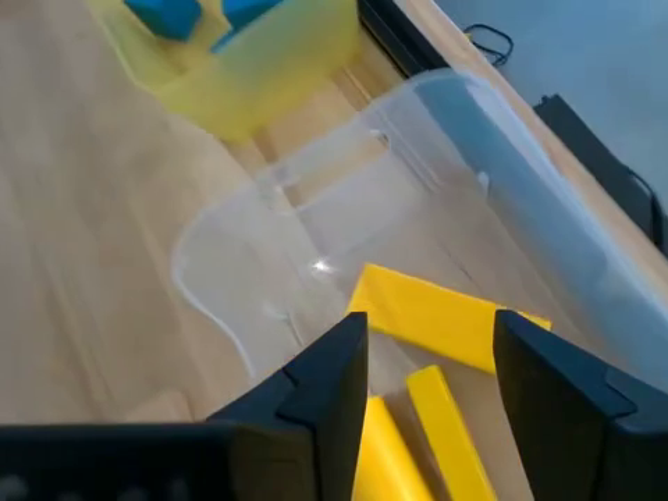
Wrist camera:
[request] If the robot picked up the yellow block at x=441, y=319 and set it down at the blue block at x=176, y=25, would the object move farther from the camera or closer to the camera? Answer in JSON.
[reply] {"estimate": "farther"}
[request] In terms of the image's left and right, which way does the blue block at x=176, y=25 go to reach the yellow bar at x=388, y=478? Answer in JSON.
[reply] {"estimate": "right"}
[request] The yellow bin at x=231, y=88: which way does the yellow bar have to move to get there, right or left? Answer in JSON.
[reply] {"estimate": "left"}
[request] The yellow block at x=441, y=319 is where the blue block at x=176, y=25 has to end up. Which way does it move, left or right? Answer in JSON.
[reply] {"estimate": "right"}
